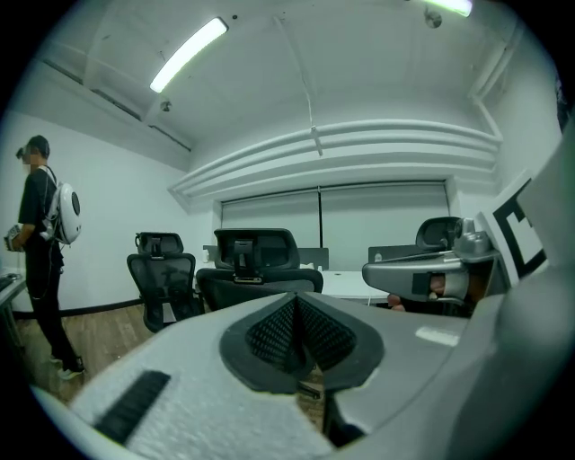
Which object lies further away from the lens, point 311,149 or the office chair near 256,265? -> point 311,149
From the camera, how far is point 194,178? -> 1.76 meters
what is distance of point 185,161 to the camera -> 2.25 meters
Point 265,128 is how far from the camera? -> 1.74 meters
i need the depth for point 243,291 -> 0.43 meters
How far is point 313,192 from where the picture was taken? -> 1.70 meters
